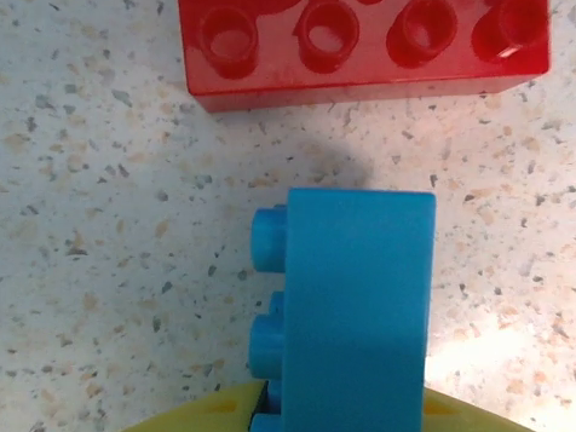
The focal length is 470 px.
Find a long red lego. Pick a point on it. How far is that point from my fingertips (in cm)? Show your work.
Where the fingertips would meet: pixel (330, 410), depth ≈ 9.3 cm
Long red lego: pixel (288, 26), depth ≈ 7.7 cm
Forward = object depth − fingertip depth = 7.7 − 9.3 = -1.6 cm
Right of the fingertips ≈ -0.7 cm
Down from the fingertips ≈ -6.9 cm
Straight-line distance = √(forward² + right² + down²) = √((-1.6)² + (-0.7)² + (-6.9)²) = 7.1 cm
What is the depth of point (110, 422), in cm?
10.0
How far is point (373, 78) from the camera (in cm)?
7.9
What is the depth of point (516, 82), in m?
0.090
